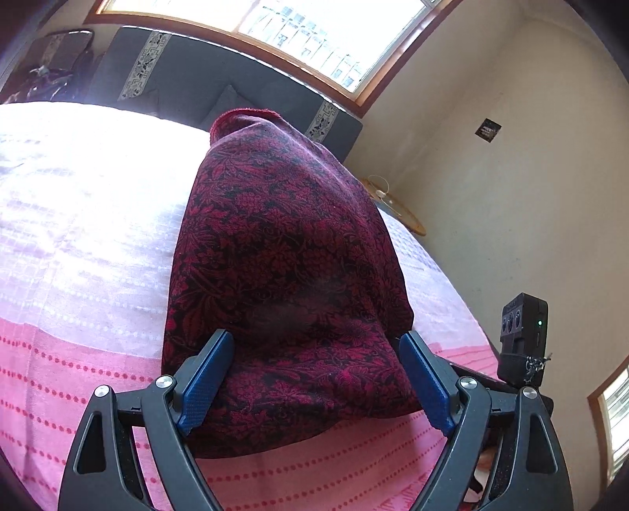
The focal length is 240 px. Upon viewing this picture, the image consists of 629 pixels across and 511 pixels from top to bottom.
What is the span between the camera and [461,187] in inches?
55.81

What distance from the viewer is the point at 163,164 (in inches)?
10.09

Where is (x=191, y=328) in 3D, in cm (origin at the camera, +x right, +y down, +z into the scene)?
(-6.3, 3.2, 11.0)

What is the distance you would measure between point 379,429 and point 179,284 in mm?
182

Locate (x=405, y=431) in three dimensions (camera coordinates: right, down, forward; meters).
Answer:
(0.081, 0.149, 0.171)

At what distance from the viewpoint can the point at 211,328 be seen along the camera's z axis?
0.116 metres

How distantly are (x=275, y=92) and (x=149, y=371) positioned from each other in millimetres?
1244

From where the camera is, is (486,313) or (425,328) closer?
(425,328)

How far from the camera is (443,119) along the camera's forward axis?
4.912 feet

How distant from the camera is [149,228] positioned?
0.588 ft

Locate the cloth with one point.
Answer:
[282, 283]

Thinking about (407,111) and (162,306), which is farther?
(407,111)

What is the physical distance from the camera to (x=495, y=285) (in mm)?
1182

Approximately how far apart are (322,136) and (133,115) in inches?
42.23

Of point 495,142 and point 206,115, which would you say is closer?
point 206,115

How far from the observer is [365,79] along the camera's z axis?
1282mm

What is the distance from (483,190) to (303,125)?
1.219 metres

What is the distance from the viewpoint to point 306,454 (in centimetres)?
12.0
